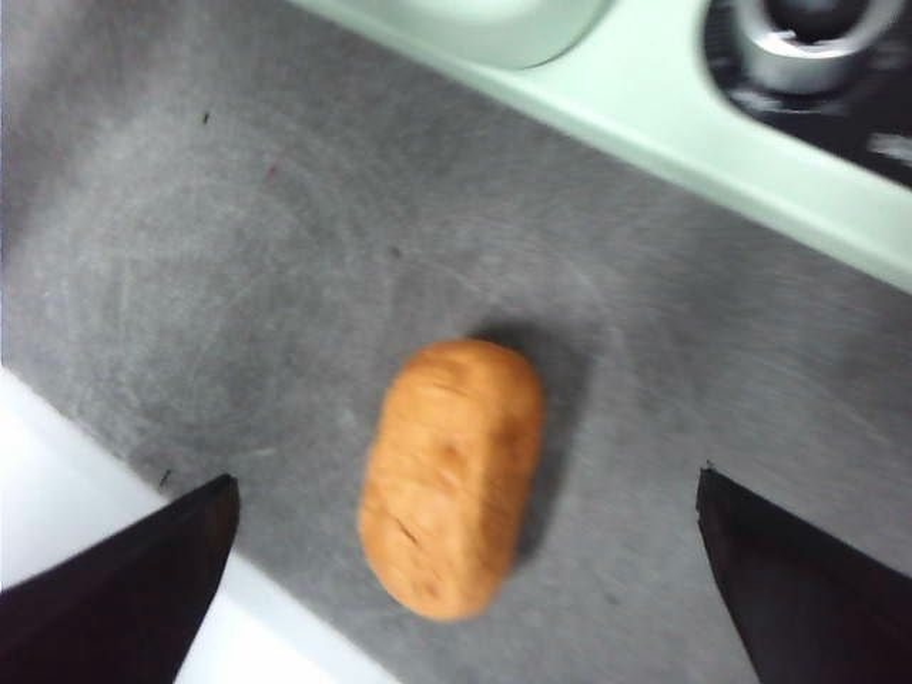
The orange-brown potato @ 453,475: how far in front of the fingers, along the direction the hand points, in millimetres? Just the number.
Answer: 60
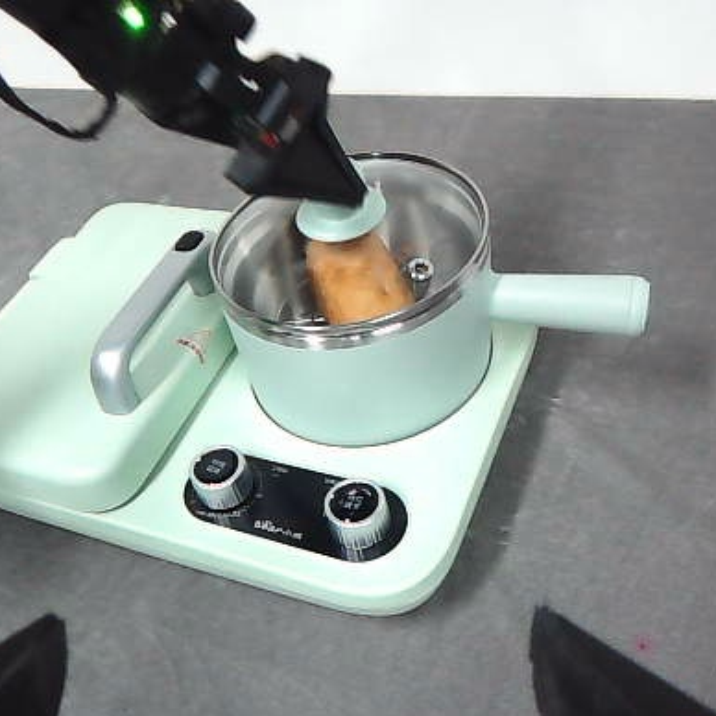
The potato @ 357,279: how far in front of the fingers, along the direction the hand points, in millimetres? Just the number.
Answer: 347
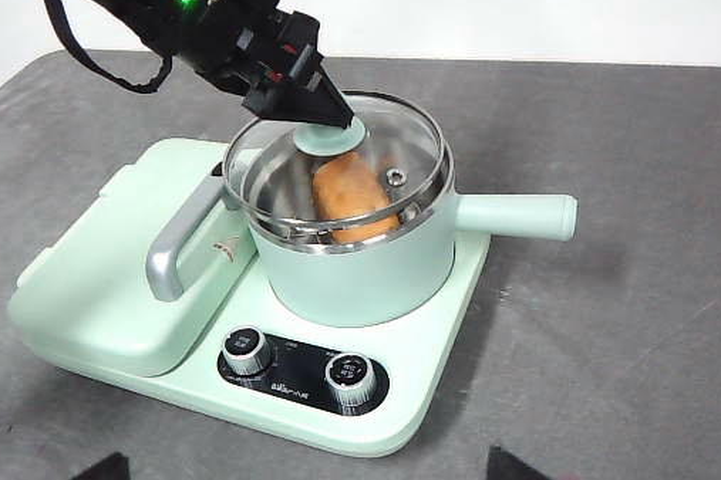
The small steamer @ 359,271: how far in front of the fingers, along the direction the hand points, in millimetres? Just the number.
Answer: 313
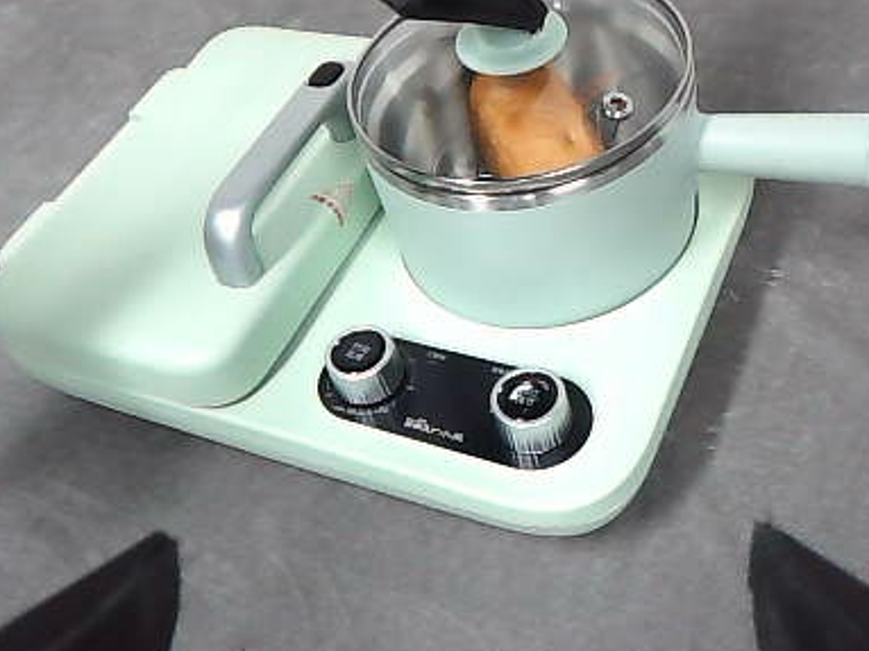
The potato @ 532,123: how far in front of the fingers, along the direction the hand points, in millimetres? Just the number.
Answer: 348
